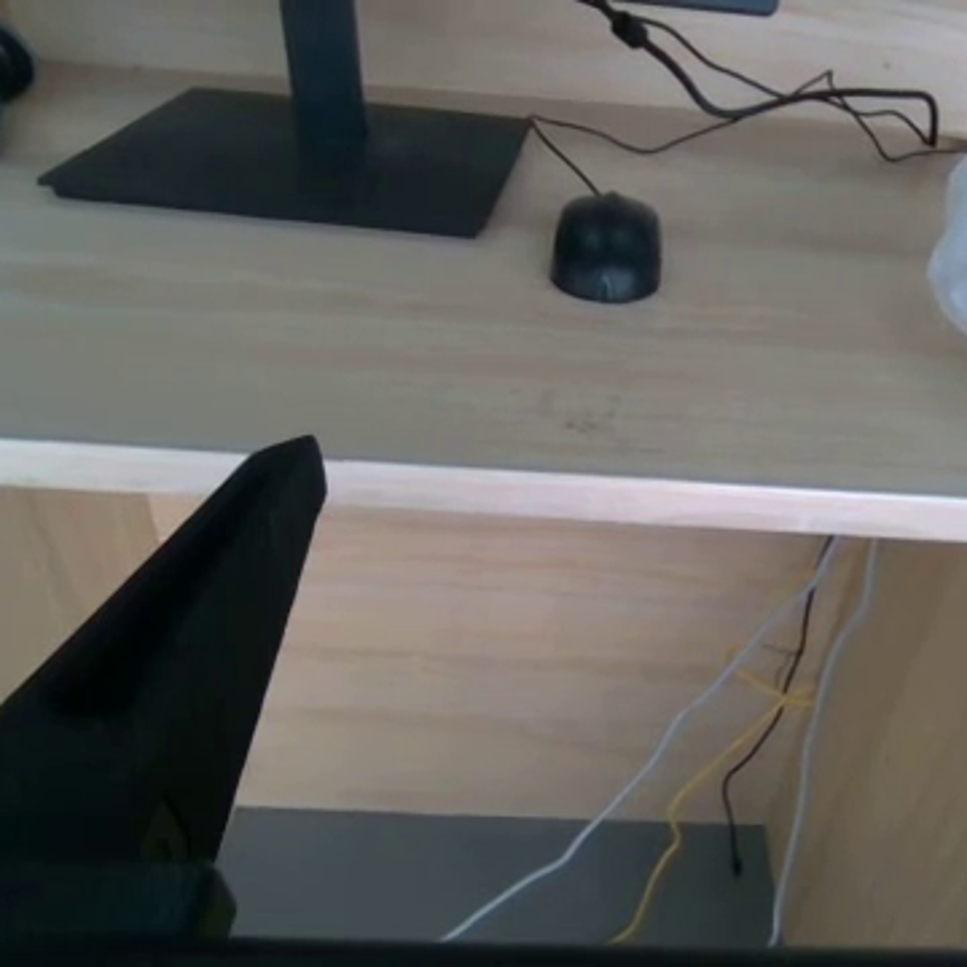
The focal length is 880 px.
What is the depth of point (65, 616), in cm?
74.0
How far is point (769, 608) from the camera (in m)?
0.942
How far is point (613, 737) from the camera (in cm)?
108.0
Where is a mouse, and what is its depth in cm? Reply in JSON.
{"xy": [605, 269], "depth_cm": 38.4}
